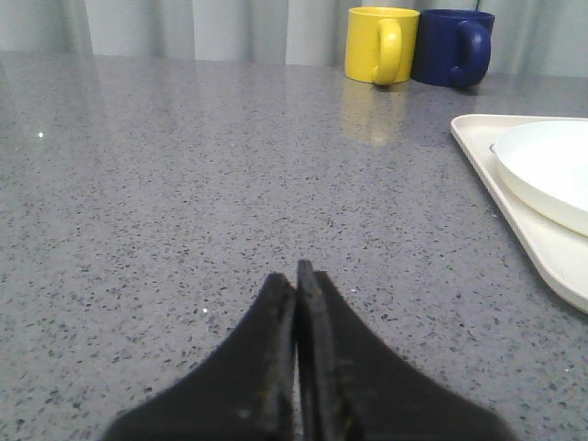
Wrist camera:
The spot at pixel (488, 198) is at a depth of 30 cm.
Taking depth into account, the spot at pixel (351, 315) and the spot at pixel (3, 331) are 17 cm apart.
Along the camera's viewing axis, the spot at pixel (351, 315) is 9 cm out.
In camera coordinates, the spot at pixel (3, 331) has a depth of 19 cm.
